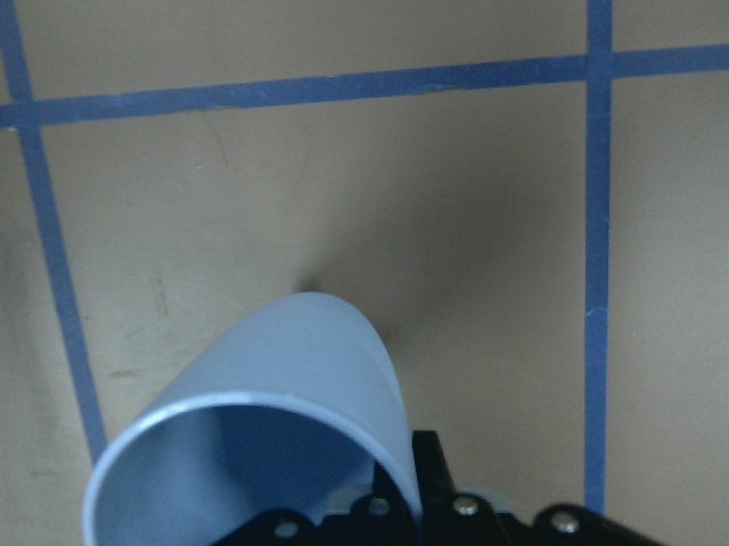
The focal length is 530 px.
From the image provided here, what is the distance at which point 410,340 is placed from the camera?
0.784ft

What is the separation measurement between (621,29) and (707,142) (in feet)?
0.192

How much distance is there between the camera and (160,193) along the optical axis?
0.745 ft

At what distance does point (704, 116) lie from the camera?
0.213 m

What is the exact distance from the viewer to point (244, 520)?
19.1cm

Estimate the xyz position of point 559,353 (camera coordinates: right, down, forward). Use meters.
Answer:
(0.087, 0.036, 0.238)

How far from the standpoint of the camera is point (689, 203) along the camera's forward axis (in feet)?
0.725

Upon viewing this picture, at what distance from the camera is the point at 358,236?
228 millimetres

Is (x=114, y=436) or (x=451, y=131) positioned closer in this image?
(x=451, y=131)

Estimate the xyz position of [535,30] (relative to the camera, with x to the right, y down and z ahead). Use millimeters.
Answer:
(66, -95, 207)

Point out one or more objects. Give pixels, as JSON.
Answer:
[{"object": "cup", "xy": [263, 444]}]

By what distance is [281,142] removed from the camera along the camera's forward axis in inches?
8.68

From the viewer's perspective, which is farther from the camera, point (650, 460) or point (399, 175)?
point (650, 460)

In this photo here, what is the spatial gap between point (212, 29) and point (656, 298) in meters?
0.218

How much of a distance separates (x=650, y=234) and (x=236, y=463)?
0.631 ft

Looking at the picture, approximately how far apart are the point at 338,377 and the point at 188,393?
0.041 metres

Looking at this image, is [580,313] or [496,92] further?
[580,313]

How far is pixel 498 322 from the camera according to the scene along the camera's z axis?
236 mm
